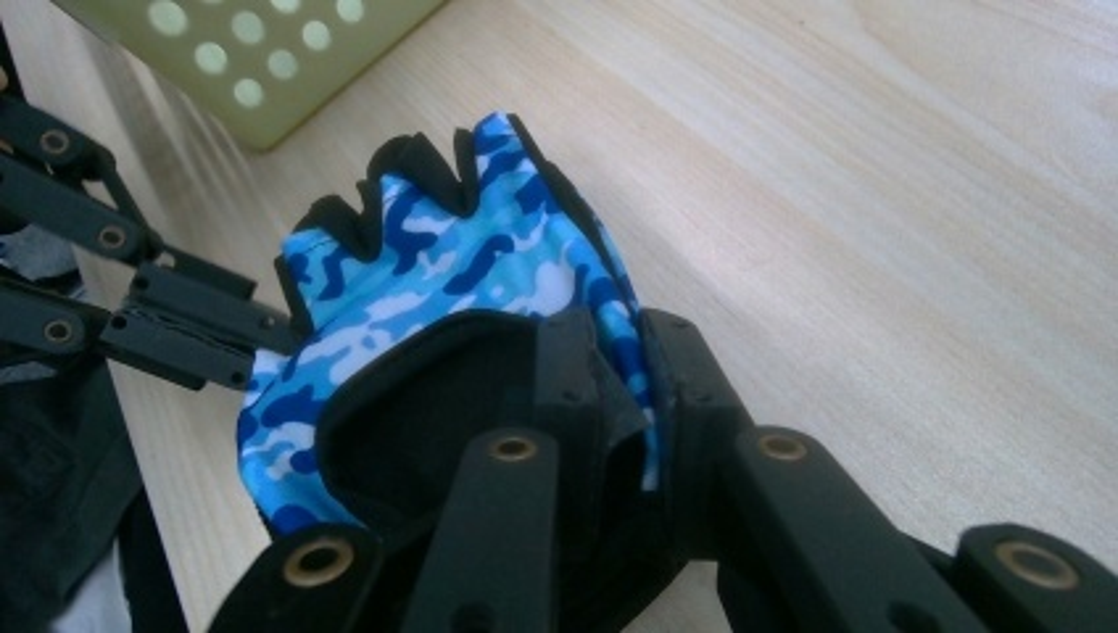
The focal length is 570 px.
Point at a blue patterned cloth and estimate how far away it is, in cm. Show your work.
Pixel: (507, 259)
Edge pixels: (255, 376), (614, 253)
Apparent size = sqrt((614 - 255)^2 + (376 - 253)^2) = 379 px
Actual size ≈ 6.7 cm
Depth = focal length * actual size / apparent size = 570 * 6.7 / 379 = 10.1 cm
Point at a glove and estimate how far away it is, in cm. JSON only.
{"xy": [425, 280], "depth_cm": 10.3}
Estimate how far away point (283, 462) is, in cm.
9.1
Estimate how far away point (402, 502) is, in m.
0.090
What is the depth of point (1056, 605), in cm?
4.9
